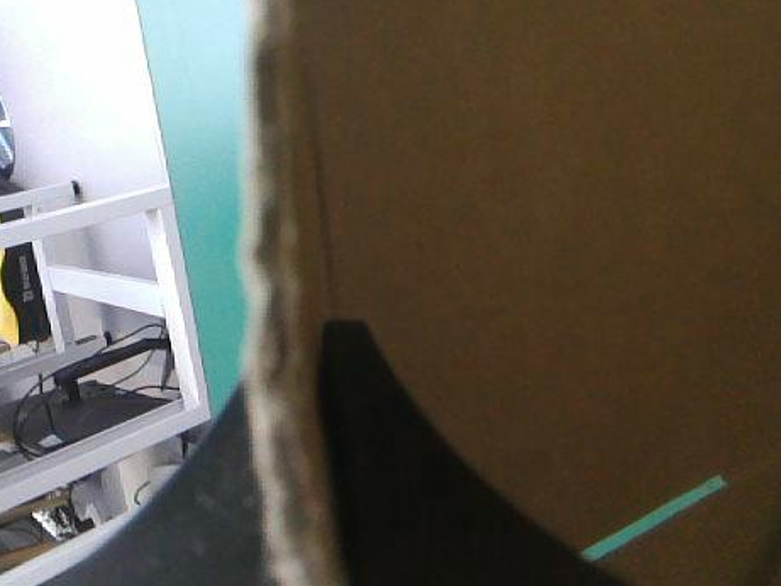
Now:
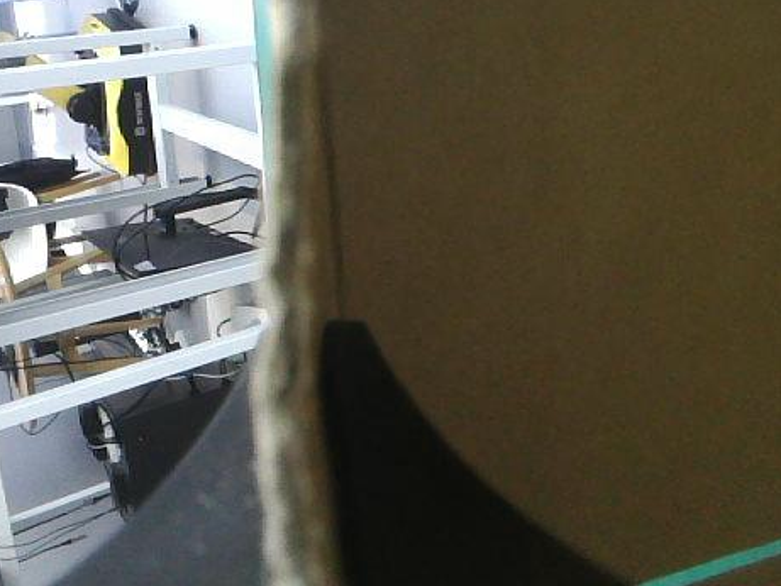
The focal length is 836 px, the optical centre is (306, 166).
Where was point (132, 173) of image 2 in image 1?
[23, 342]
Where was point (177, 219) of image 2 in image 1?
[79, 384]
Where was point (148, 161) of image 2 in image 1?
[40, 327]
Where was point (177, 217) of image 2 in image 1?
[79, 382]
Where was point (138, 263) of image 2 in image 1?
[42, 438]
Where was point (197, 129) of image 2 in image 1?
[92, 285]
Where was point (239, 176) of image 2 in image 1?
[142, 328]
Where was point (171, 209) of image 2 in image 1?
[72, 374]
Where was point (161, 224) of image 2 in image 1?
[63, 392]
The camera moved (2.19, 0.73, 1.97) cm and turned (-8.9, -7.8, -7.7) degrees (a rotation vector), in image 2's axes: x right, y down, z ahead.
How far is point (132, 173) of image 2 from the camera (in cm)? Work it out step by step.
Same point in image 1: (23, 342)
Lens distortion: small
Without the rotation = (23, 342) rotated by (8.9, 7.8, 7.7) degrees = (137, 176)
Disparity in x = 137 - 132 = 5 px, too small to triangulate
Depth by eye ~ 313.7 cm
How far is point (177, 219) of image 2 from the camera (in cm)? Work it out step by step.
Same point in image 1: (79, 384)
Lens distortion: small
Without the rotation = (79, 384) rotated by (8.9, 7.8, 7.7) degrees = (184, 223)
Disparity in x = 184 - 177 = 7 px, too small to triangulate
Depth by eye ~ 244.7 cm
